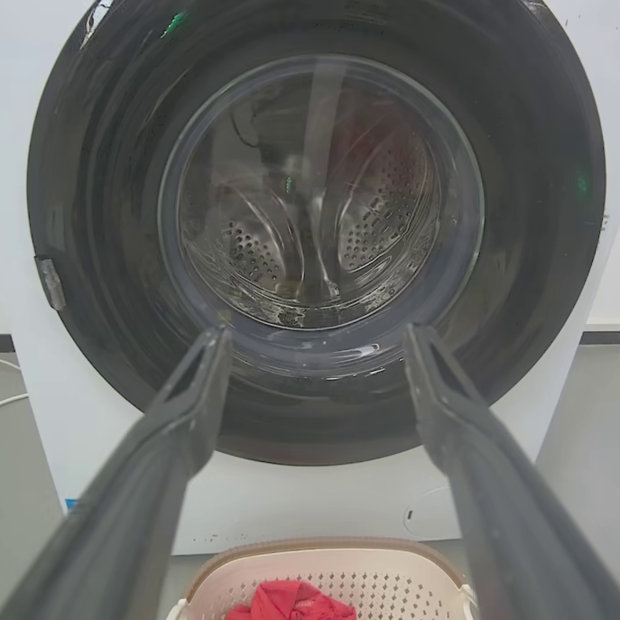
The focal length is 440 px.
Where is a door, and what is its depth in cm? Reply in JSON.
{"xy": [113, 180], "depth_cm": 36.7}
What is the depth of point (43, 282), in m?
0.378
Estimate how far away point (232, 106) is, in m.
0.378
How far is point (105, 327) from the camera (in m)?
0.410
